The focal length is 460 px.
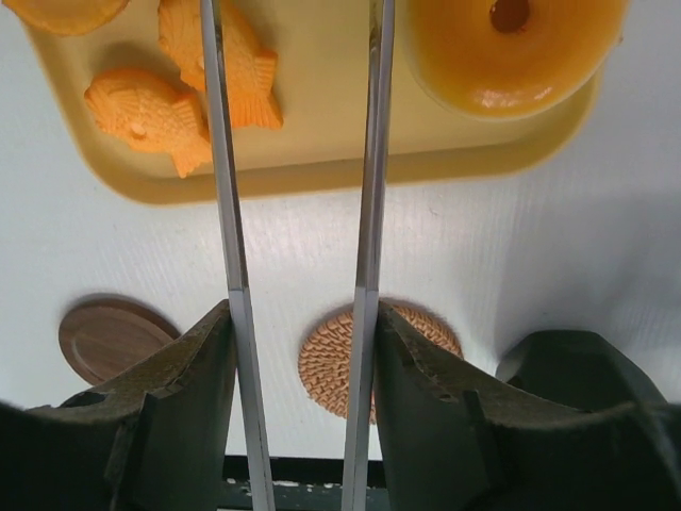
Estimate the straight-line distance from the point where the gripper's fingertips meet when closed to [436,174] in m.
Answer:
0.094

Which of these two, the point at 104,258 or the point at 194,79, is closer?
the point at 194,79

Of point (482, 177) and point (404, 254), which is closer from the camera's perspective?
point (482, 177)

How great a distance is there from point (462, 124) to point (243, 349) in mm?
135

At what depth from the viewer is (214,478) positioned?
10.5 cm

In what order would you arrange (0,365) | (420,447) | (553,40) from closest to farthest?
1. (420,447)
2. (553,40)
3. (0,365)

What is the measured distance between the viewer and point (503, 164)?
20.0cm

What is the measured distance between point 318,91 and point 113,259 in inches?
6.01

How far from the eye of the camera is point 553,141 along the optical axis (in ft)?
0.631

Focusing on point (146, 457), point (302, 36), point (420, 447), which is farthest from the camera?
point (302, 36)

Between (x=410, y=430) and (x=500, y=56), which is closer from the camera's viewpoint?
(x=410, y=430)

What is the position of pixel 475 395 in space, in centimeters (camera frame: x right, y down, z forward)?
(2.2, 2.3, 7.6)

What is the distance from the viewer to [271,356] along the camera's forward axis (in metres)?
0.288

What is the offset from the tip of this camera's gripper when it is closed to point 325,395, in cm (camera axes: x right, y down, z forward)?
(0.1, 7.2, 14.4)

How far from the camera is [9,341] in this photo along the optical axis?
0.300 m

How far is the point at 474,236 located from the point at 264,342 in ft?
0.453

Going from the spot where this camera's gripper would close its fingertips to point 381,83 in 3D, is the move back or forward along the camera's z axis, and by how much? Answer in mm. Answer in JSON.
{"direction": "back", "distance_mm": 33}

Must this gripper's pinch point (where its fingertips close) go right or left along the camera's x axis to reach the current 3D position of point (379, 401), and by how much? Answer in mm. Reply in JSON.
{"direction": "right", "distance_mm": 22}

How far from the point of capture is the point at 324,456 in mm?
342

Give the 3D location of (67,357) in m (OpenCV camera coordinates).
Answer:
(-0.183, 0.068, 0.294)

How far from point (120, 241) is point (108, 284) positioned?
3.5 cm

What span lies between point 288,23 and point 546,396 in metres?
0.196

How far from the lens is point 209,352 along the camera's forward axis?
98 millimetres

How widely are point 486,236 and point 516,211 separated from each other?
18 mm

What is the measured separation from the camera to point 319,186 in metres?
0.211

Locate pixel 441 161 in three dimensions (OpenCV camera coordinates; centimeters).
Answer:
(4.4, -4.1, 20.6)

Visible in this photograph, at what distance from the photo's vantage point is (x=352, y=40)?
0.602 ft
